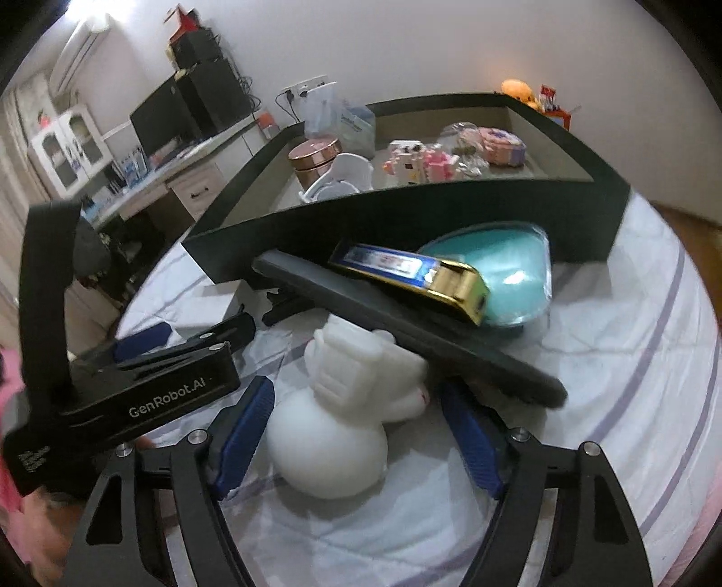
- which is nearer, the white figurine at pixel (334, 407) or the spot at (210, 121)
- the white figurine at pixel (334, 407)
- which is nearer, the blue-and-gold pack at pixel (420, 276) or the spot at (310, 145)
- the blue-and-gold pack at pixel (420, 276)
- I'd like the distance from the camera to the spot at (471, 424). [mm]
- About 79 mm from the camera.
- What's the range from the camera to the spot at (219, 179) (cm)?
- 92.8 cm, roughly.
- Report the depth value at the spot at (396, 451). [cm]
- It's roughly 10.1 cm from the lens.
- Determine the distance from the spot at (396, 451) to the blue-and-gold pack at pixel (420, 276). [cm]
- Somewhere around 7.0 cm.
